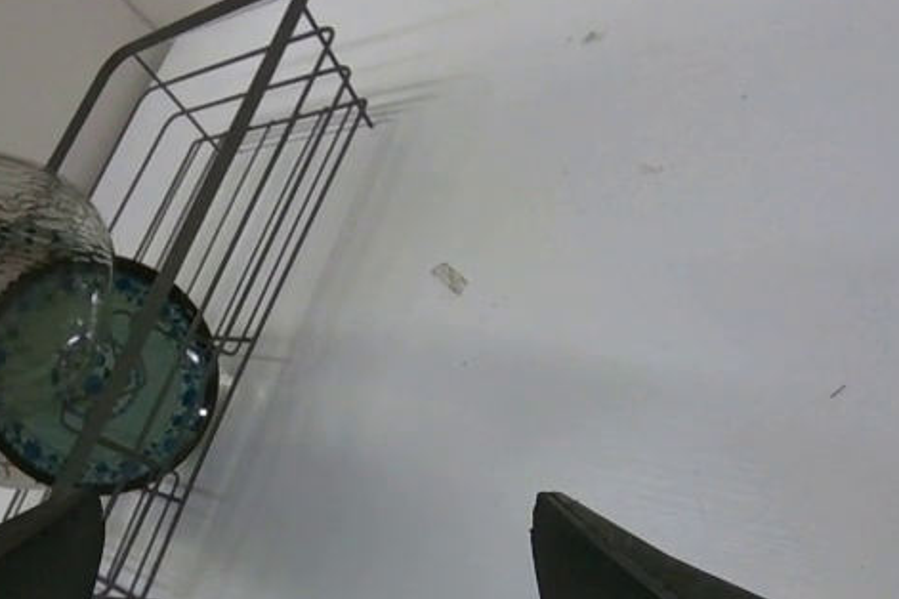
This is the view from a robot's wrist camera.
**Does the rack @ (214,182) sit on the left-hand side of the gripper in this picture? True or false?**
True.

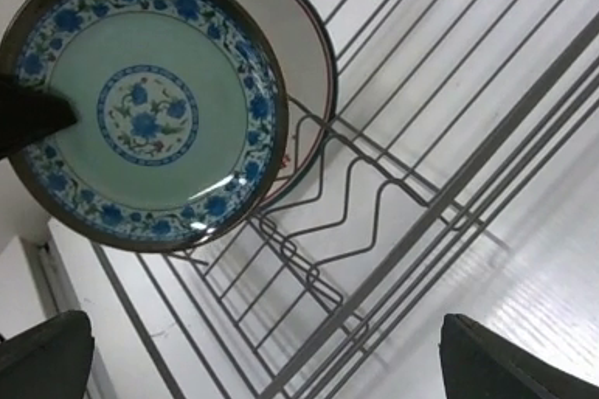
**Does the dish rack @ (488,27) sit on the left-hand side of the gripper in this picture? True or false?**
False.

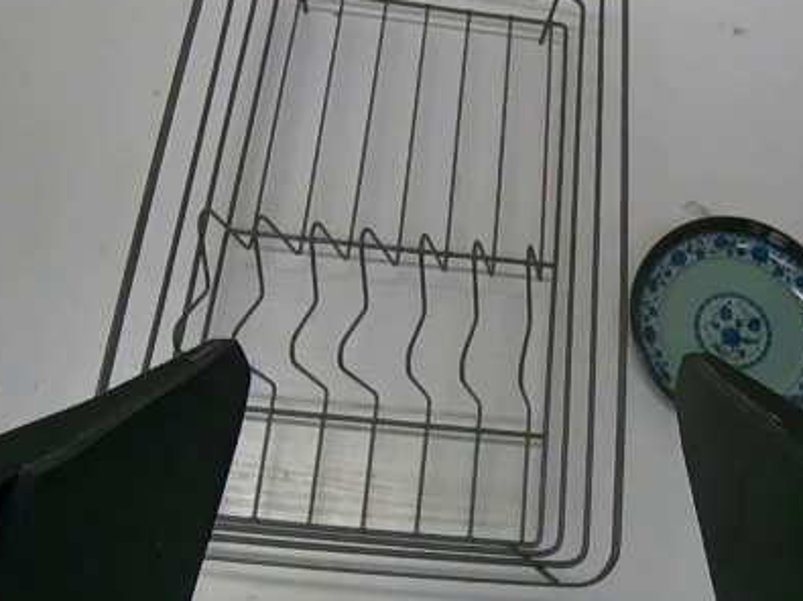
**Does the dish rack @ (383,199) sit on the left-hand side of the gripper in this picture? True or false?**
True.

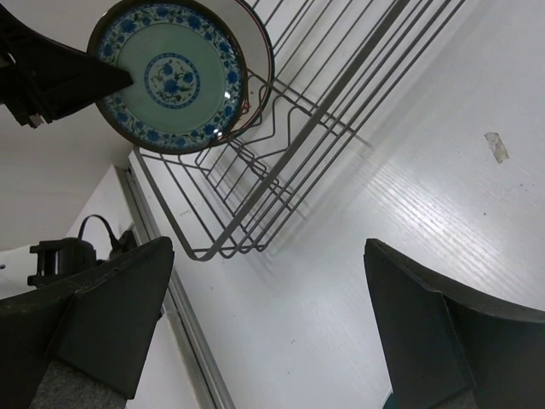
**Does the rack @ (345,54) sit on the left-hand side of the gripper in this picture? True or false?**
False.

